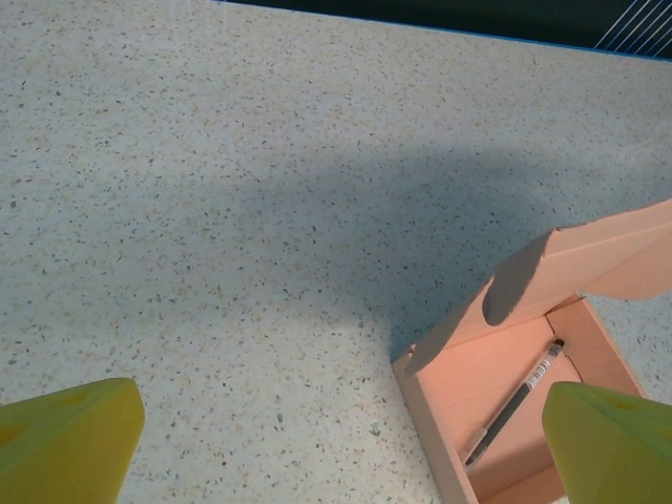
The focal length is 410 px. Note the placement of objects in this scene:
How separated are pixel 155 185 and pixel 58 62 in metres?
0.147

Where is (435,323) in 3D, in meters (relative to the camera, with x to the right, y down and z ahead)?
(0.076, 0.056, 0.315)

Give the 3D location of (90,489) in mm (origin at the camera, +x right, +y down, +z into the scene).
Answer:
(-46, 45, 77)

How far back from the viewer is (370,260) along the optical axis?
0.326 metres

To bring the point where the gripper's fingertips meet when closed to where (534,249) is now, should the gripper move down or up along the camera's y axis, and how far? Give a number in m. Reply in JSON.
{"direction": "up", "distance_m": 0.035}

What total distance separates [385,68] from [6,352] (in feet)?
1.323

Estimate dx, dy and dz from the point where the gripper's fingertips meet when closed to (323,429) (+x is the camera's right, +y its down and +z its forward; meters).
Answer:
(-0.009, 0.081, 0.171)

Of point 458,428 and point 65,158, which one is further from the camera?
point 65,158

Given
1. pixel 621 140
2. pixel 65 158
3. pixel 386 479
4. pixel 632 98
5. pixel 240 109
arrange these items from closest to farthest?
pixel 386 479 → pixel 65 158 → pixel 240 109 → pixel 621 140 → pixel 632 98

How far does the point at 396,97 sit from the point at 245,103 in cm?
15.3

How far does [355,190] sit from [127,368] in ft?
0.712

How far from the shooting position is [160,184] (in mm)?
312

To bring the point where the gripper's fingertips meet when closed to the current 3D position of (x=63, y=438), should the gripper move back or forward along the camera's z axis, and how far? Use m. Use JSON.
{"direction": "back", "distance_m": 0.024}

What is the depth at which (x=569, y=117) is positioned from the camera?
46.9 cm

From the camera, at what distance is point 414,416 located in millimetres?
275

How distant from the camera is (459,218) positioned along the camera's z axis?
0.365 m

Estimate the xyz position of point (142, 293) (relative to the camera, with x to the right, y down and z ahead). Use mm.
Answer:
(-131, 28, 275)

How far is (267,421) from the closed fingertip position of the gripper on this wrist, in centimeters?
18.6

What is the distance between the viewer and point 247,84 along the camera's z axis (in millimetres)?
377

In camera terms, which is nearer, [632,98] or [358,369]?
[358,369]

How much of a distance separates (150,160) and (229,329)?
0.493ft

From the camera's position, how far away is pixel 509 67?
48.4 cm

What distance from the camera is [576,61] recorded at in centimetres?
52.5

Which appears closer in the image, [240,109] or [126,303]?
[126,303]

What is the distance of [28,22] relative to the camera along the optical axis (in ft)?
1.148

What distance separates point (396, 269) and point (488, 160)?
0.551ft

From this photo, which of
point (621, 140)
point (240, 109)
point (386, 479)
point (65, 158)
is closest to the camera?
point (386, 479)
